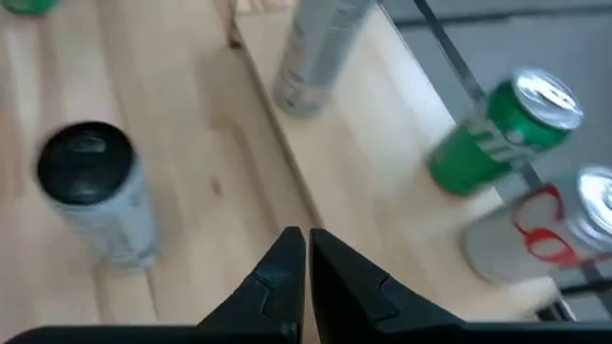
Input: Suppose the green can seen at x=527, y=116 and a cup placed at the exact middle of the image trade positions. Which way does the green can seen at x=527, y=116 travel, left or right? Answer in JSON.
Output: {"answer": "left"}
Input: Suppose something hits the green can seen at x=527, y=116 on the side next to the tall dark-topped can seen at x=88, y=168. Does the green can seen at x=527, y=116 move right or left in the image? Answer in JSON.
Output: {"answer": "right"}
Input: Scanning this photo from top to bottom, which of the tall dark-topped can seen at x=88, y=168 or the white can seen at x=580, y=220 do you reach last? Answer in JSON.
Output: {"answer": "the white can"}
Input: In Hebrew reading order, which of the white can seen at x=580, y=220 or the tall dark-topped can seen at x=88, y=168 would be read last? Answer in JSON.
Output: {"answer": "the tall dark-topped can"}
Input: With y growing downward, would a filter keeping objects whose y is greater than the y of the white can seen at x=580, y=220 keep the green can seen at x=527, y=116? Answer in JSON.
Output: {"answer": "no"}
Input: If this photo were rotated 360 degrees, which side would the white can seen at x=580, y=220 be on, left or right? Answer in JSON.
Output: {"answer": "right"}
